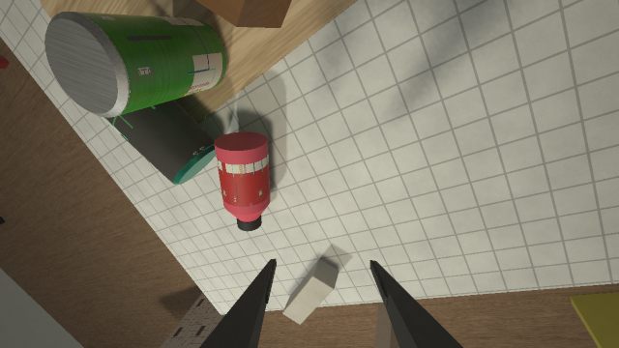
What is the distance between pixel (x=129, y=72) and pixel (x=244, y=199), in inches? About 6.0 in.
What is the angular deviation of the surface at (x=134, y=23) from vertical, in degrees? About 0°.
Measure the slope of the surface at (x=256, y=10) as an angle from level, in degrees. About 90°.
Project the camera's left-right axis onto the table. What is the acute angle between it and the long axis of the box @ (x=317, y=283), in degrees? About 64°.
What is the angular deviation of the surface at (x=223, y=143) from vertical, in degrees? About 1°.
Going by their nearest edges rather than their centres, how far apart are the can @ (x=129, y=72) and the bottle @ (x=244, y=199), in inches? About 1.9 in.
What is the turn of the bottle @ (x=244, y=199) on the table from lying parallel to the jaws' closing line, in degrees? About 89°.
